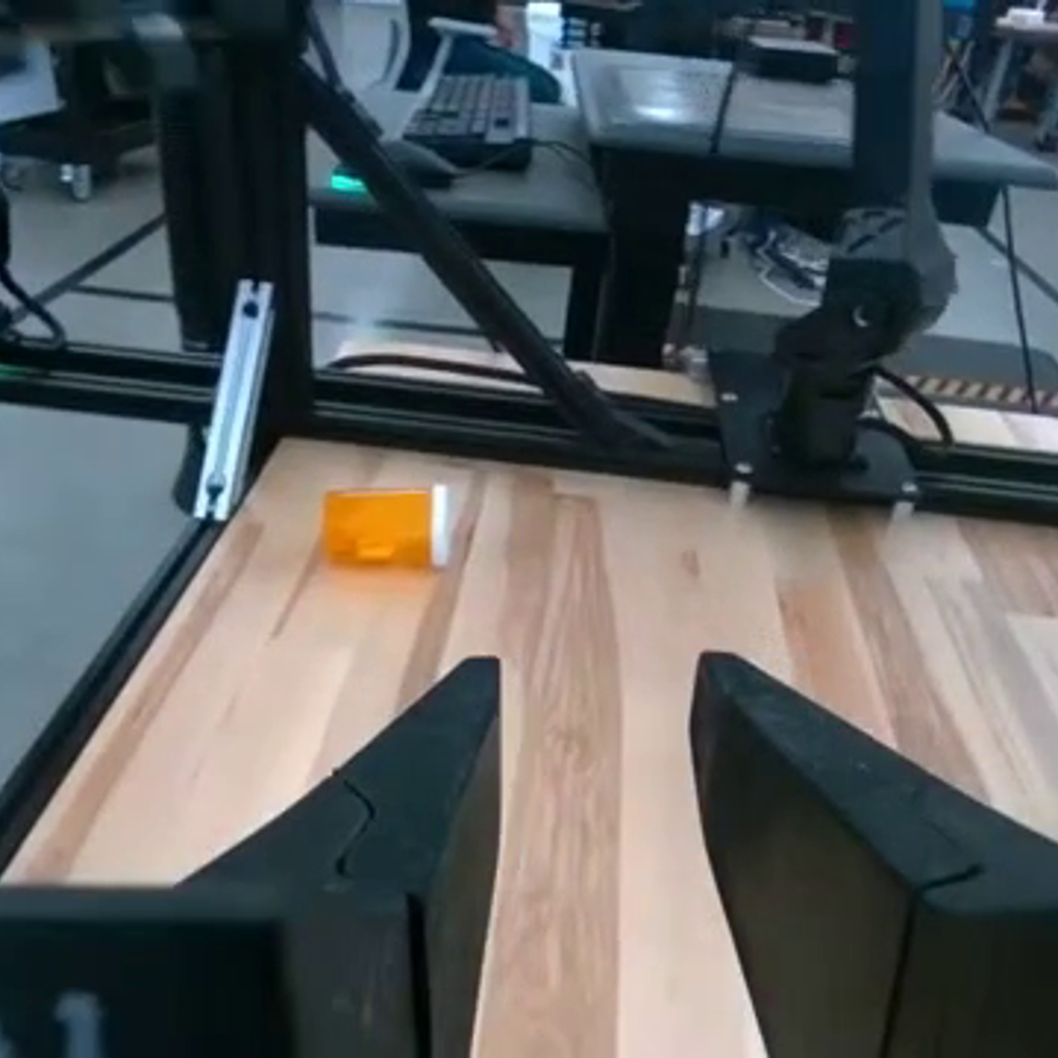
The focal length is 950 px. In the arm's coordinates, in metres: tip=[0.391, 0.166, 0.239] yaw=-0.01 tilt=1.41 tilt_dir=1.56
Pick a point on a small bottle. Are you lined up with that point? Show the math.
Small bottle: pixel (383, 524)
Where the gripper would land if it went straight down: below the picture
Offset right in the picture ~ -0.075 m
Offset up in the picture ~ 0.371 m
Picture right, in the arm's axes = (cos(yaw), sin(yaw)) = (cos(-0.01), sin(-0.01)) = (1.000, -0.010)
Picture up, in the arm's axes = (-sin(yaw), cos(yaw)) = (0.010, 1.000)
Move = offset right * picture right + offset up * picture up = -0.075 * (1.000, -0.010) + 0.371 * (0.010, 1.000) = (-0.071, 0.372) m
Goal = tip + move = (0.391, 0.166) + (-0.071, 0.372) = (0.320, 0.538) m
Length of the move = sqrt((-0.071)**2 + 0.372**2) = 0.379 m
Lined up (within 0.02 m)? 0.379 >= 0.02, so no
